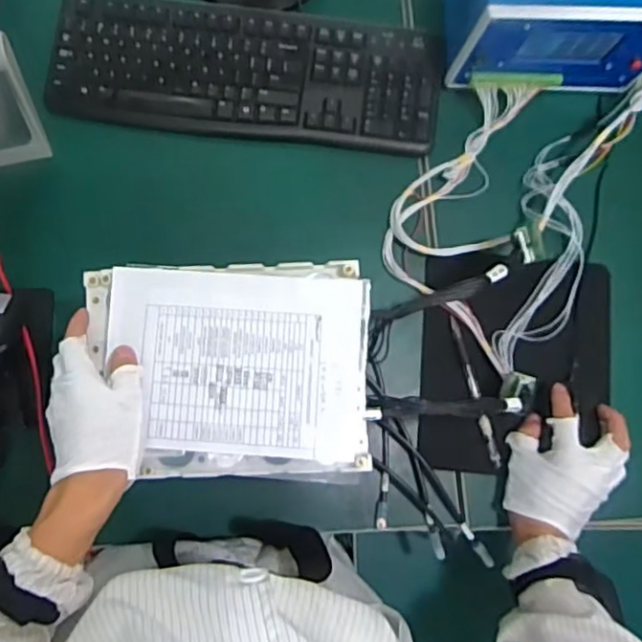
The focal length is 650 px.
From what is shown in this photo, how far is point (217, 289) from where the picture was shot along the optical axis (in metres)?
0.54

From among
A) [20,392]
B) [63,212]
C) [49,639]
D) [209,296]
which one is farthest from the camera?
[63,212]

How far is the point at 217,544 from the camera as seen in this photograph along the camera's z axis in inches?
23.13

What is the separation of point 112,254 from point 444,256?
37.2 cm

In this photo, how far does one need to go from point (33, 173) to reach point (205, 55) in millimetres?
233

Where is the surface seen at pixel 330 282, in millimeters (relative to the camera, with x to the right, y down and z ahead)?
(5, -32, 551)

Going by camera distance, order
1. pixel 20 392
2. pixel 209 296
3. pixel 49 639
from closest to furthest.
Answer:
pixel 49 639 < pixel 209 296 < pixel 20 392

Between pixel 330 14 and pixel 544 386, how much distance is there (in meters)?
0.47

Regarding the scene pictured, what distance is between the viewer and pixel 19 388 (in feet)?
2.07

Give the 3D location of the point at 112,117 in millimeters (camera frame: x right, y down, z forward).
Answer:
(-236, -229, 704)

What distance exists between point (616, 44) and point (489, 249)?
0.24 m

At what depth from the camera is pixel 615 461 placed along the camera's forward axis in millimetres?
659

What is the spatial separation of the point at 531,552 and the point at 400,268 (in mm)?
306

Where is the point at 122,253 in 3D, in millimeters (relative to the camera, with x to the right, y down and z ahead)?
(-230, -78, 724)

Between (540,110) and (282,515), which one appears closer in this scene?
(282,515)

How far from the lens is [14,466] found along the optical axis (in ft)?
2.14

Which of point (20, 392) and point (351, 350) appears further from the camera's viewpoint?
point (20, 392)

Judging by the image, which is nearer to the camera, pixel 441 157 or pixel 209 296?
pixel 209 296

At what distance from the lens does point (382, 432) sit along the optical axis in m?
0.70

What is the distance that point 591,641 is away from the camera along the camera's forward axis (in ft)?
1.77

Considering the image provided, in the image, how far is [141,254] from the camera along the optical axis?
28.68 inches

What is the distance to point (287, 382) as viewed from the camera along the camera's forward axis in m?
0.53

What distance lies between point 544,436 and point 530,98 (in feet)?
1.20
